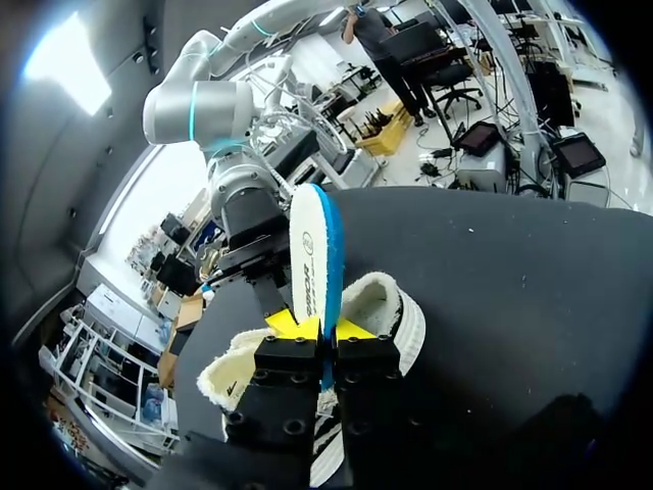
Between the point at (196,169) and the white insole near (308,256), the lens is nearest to the white insole near (308,256).
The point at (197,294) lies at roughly 53.2 in from the camera.
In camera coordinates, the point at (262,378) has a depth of 2.5 in.
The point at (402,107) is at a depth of 82.6 in.
